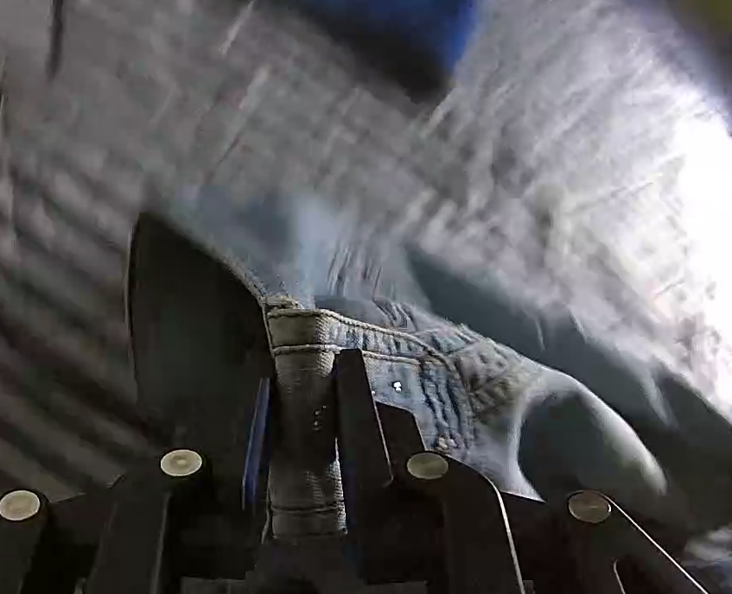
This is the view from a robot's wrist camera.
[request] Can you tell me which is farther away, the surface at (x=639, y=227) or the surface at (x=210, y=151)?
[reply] the surface at (x=639, y=227)
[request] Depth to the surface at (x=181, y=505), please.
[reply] 66 mm
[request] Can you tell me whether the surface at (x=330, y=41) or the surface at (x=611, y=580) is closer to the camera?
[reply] the surface at (x=611, y=580)
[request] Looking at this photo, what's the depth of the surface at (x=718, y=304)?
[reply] 548 mm
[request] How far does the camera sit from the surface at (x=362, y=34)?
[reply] 354 mm
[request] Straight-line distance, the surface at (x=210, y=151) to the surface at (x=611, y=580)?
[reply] 267 mm
